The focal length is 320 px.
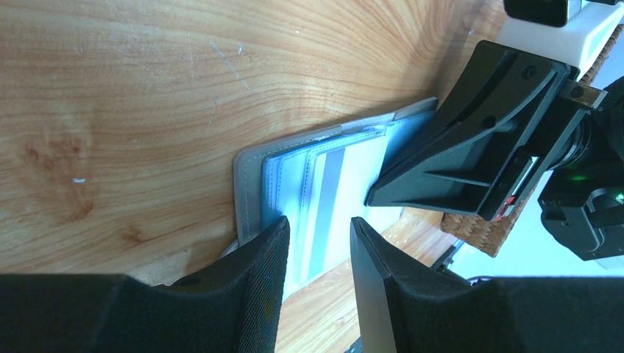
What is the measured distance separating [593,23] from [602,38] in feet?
0.053

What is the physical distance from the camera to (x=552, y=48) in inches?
7.17

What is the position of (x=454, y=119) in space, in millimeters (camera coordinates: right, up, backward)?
(84, 37, -195)

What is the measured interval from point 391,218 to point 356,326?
17.1cm

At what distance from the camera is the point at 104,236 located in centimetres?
9.5

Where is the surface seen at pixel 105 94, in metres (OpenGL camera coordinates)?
(-0.053, 0.021, -0.079)

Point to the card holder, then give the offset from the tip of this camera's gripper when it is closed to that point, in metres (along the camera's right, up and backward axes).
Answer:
[247,184], offset (-0.027, 0.017, 0.023)

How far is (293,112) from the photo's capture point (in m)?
0.133

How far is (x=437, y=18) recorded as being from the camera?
7.49 inches

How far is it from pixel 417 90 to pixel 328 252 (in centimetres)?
12.2

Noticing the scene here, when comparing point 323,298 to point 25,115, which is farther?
point 323,298

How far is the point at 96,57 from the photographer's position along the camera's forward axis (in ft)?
0.244

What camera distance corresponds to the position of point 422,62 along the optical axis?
199mm

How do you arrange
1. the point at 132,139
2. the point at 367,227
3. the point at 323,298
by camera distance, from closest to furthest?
the point at 132,139
the point at 367,227
the point at 323,298

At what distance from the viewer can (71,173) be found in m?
0.081

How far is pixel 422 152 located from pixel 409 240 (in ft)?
0.699

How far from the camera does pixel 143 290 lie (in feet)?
0.121

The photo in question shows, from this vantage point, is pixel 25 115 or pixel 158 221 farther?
pixel 158 221

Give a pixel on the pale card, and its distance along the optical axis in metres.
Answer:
(360, 165), 0.176 metres
